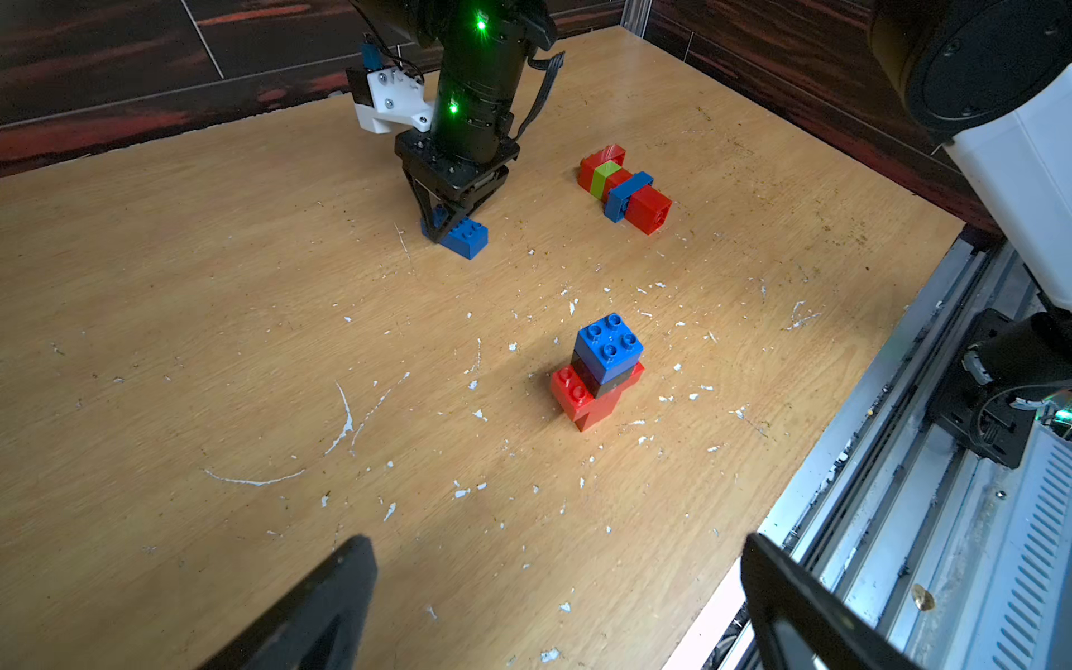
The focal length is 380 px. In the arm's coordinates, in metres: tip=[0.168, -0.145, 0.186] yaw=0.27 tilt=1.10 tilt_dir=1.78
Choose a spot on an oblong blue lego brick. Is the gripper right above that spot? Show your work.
Oblong blue lego brick: at (464, 236)
Spot straight below the gripper: (515, 596)
Offset right in the image: about -0.064 m
Offset up in the image: about 0.284 m
Image right, in the arm's axes = (cos(yaw), sin(yaw)) = (cos(0.27), sin(0.27)) = (0.964, 0.267)
Image up, in the arm's axes = (-sin(yaw), cos(yaw)) = (-0.267, 0.964)
Move = offset right * image right + offset up * image up = -0.064 * (0.964, 0.267) + 0.284 * (-0.267, 0.964) = (-0.138, 0.257) m
Goal = tip + move = (0.168, -0.145) + (-0.138, 0.257) = (0.030, 0.112) m
Length of the move = sqrt((-0.138)^2 + 0.257^2) = 0.292 m
Lined up (within 0.02 m)? 0.292 >= 0.02, so no
